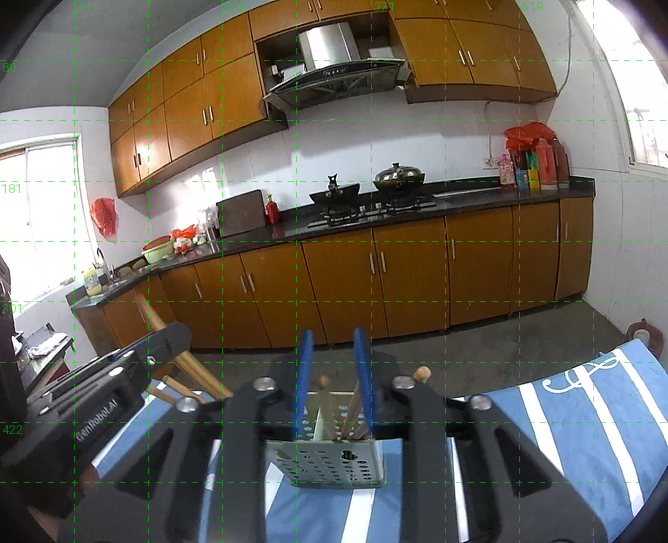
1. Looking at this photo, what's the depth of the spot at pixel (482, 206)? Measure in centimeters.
112.9 cm
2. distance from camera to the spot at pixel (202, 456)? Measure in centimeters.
5.7 cm
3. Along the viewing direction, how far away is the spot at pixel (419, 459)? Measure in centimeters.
5.0 cm
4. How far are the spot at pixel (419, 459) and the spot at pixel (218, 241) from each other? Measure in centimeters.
196.8 cm
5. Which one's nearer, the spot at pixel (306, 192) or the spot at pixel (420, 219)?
the spot at pixel (420, 219)
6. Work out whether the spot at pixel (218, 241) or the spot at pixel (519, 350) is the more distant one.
the spot at pixel (218, 241)
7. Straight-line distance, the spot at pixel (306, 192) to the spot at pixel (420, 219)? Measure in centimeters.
91.1 cm
